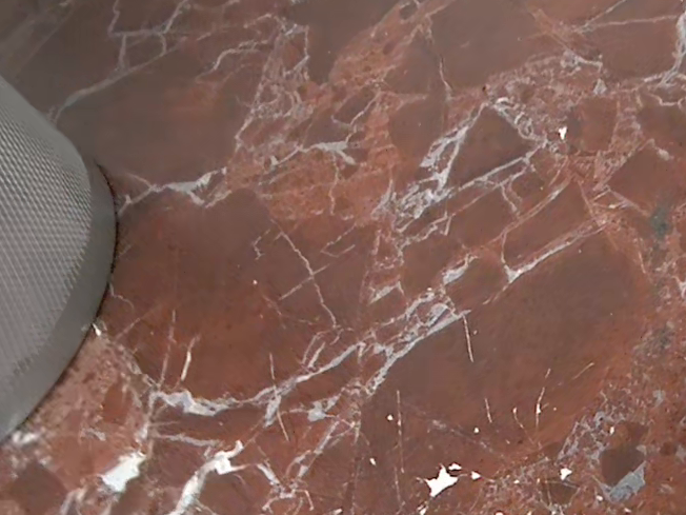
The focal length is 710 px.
Q1. is point (234, 275) behind point (358, 365) depth-wise
A1. Yes

Q2. Judge whether point (65, 85) lies more than 100 cm away from the camera.
A2. No

Q3. How far does the camera sit from point (53, 274)? Reply in plain English.
A3. Seen from the camera, point (53, 274) lies at a depth of 41.0 cm.

Q4. So how far away from us is point (491, 74) in this picture? Reply in plain English.
A4. Point (491, 74) has a depth from the camera of 37.7 cm.

